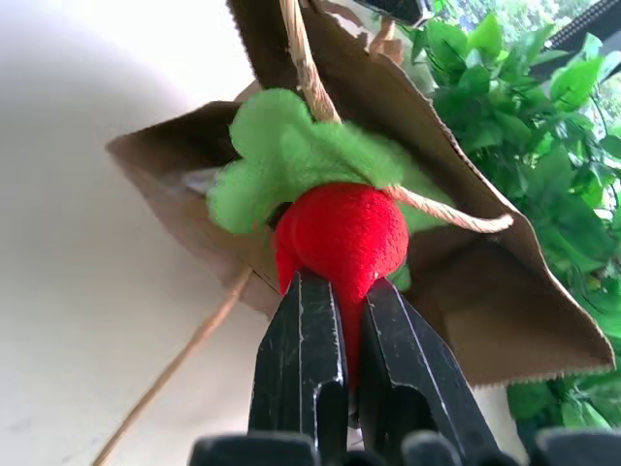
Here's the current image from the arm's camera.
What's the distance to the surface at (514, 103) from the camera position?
33.7 cm.
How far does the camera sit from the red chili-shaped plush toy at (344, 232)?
8.3 cm.
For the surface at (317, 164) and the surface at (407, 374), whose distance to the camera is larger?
The surface at (317, 164).
